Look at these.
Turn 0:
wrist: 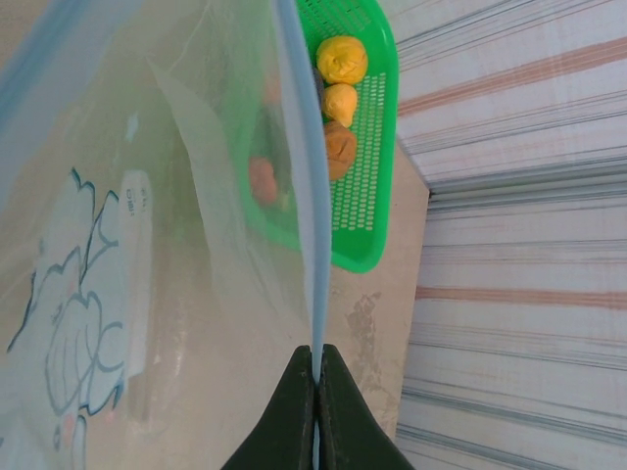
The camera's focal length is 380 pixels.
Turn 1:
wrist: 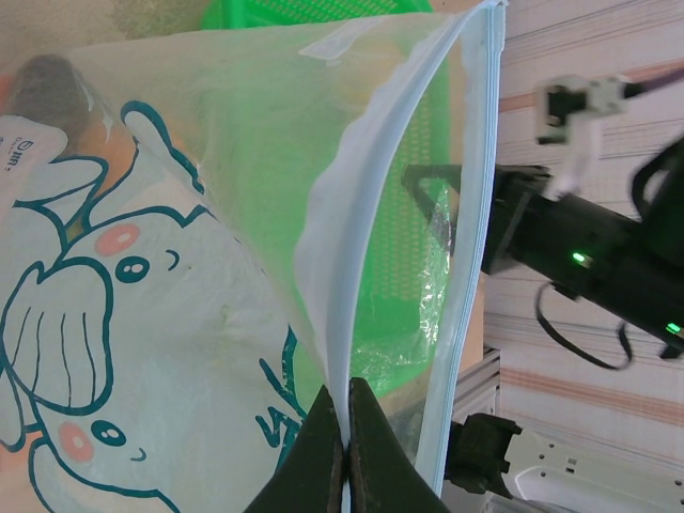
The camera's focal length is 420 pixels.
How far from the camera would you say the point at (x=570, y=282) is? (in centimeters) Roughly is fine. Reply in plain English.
The distance from the camera to the point at (x=570, y=282) comes out to 26 cm.
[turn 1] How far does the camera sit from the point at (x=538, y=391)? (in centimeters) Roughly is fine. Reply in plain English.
The camera is separated from the point at (x=538, y=391) by 78 cm.
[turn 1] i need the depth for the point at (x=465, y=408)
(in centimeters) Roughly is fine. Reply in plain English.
The depth at the point at (x=465, y=408) is 71 cm.
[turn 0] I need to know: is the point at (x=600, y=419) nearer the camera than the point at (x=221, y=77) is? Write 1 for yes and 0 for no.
0
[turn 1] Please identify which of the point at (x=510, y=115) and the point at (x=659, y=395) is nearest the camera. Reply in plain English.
Of the point at (x=510, y=115) and the point at (x=659, y=395), the camera is closer to the point at (x=659, y=395).
